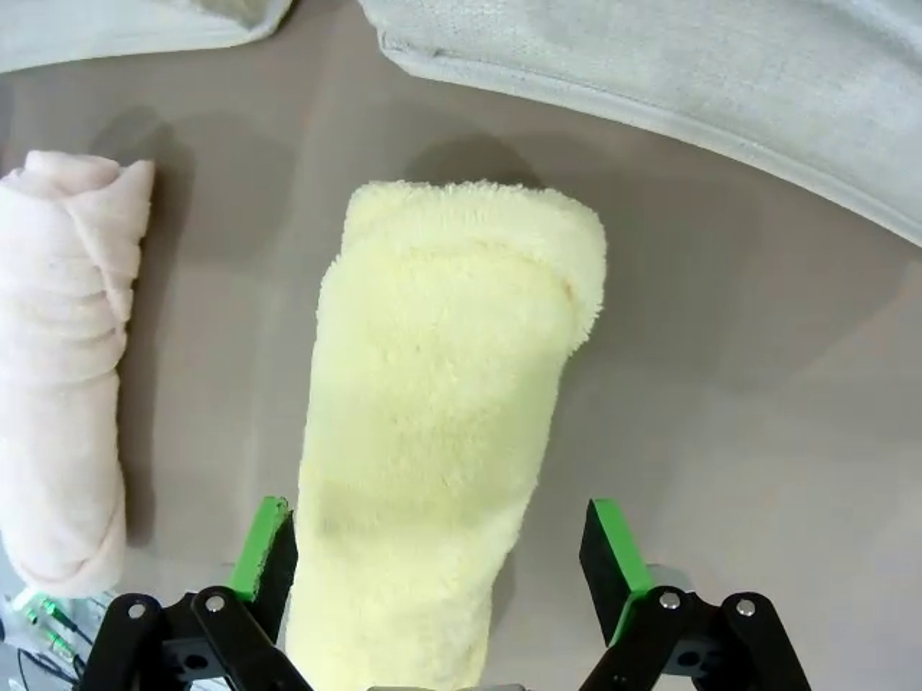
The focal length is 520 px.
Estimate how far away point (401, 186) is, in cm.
12.4
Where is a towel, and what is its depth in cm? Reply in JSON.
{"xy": [463, 288], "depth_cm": 11.8}
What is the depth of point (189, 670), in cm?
8.1
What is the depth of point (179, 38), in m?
0.172
